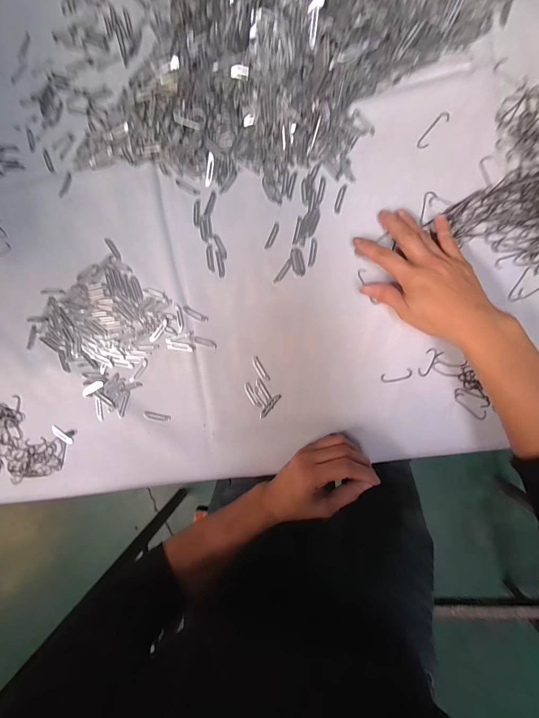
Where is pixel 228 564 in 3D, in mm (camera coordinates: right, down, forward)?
(-60, 303, 446)

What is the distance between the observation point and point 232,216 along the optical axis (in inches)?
14.63

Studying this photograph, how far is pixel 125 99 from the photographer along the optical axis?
1.219ft

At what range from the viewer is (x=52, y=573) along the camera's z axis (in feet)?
5.482

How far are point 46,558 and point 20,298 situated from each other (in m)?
1.946

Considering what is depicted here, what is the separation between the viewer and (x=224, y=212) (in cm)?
37.2

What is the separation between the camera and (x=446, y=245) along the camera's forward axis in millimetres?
314

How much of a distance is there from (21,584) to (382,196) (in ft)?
7.633

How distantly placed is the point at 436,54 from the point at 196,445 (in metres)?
0.525

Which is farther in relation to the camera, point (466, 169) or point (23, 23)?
point (23, 23)

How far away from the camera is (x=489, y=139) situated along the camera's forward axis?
326 millimetres

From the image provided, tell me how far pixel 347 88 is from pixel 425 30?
0.314ft

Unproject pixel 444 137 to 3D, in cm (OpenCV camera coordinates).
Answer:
(19.2, -24.3, 33.2)

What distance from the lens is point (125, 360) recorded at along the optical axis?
0.399 metres

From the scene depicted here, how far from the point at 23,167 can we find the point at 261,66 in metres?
0.326

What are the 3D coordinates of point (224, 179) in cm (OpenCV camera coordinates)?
(-5.5, -21.8, 36.6)

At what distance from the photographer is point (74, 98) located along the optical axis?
38.1 centimetres

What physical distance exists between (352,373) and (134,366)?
27.9 cm

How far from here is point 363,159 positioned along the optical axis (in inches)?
13.64
